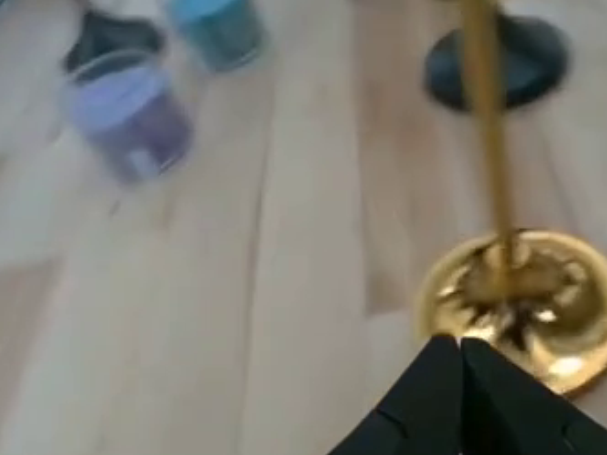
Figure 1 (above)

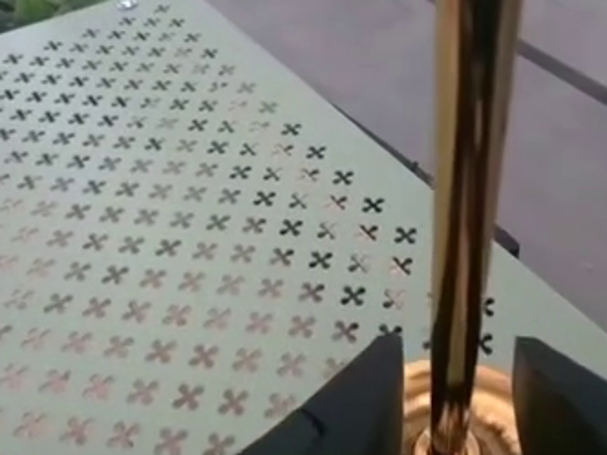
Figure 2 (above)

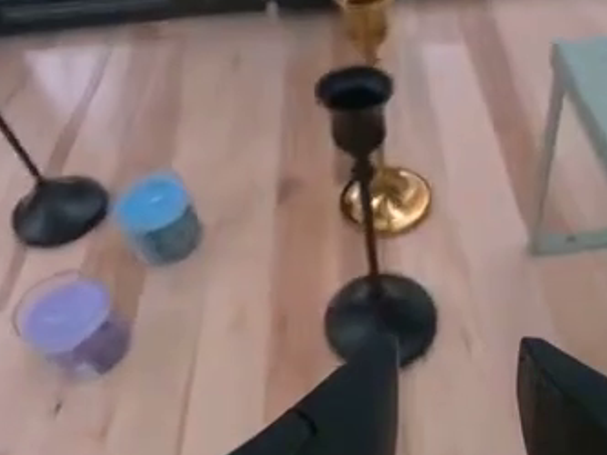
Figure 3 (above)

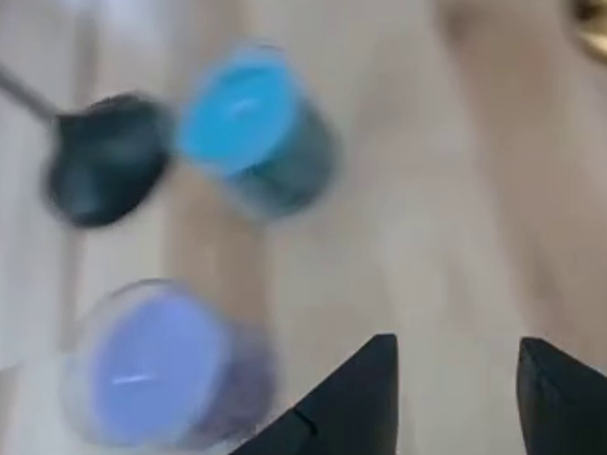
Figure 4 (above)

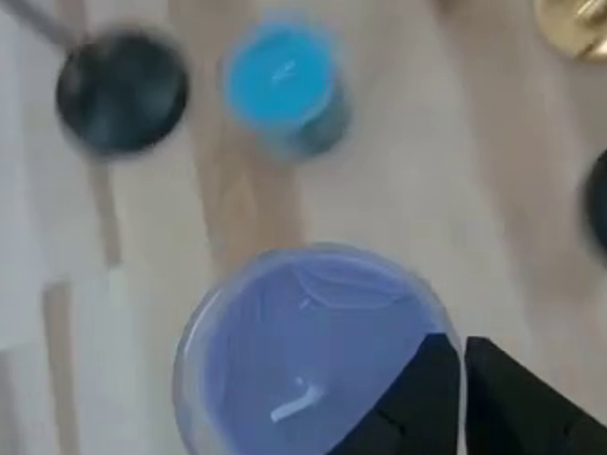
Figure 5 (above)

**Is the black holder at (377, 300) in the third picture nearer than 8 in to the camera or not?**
No

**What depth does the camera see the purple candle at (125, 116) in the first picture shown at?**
11.4 in

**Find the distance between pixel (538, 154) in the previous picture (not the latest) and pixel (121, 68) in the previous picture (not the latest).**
8.7 in

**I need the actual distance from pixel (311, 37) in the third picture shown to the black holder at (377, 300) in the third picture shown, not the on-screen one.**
13.6 in

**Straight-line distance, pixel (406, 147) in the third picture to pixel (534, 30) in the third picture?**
8.3 in

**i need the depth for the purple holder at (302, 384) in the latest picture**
5.1 in

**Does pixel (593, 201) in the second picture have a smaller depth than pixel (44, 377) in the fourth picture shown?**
No

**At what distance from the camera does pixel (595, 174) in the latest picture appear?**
9.4 in

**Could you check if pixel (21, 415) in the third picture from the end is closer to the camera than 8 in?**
No

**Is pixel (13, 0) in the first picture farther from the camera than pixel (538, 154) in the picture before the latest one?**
Yes

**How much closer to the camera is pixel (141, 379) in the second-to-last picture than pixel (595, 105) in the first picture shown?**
1.9 in

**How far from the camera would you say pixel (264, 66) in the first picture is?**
13.8 in

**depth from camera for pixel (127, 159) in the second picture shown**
8.1 in

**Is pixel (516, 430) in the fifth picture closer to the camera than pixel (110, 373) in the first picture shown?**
Yes

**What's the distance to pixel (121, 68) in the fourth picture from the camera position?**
12.8 in

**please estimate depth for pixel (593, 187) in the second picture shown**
54.6 in

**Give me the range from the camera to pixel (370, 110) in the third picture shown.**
9.4 in

